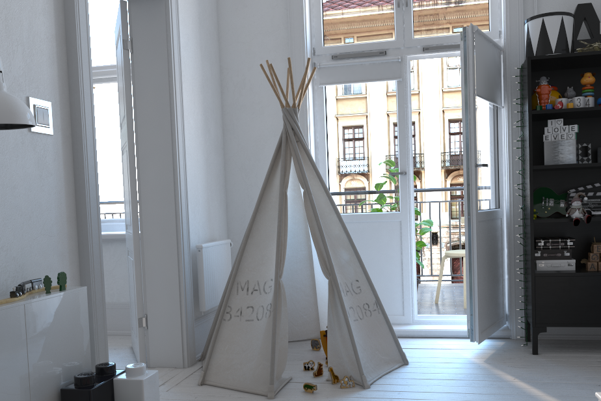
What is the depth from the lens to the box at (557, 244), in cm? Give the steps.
Opposite edges: (534, 243), (574, 243)
True size across the line of sight ~ 23.2 cm
Apparent size = 574 - 534 = 40 px
Focal length ~ 580 px
Depth = focal length * true size / apparent size = 580 * 23.2 / 40 = 336.4 cm
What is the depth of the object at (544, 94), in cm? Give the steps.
Opposite edges: (546, 77), (538, 104)
True size across the line of sight ~ 16.2 cm
Apparent size = sqrt((546 - 538)**2 + (104 - 77)**2) = 28 px
Depth = focal length * true size / apparent size = 580 * 16.2 / 28 = 335.6 cm
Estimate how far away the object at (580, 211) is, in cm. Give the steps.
Opposite edges: (577, 192), (577, 225)
True size across the line of sight ~ 18.4 cm
Apparent size = 225 - 192 = 33 px
Depth = focal length * true size / apparent size = 580 * 18.4 / 33 = 323.4 cm
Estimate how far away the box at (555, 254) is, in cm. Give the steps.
Opposite edges: (534, 254), (571, 253)
True size across the line of sight ~ 22.0 cm
Apparent size = sqrt((571 - 534)**2 + (254 - 253)**2) = 37 px
Depth = focal length * true size / apparent size = 580 * 22.0 / 37 = 344.9 cm
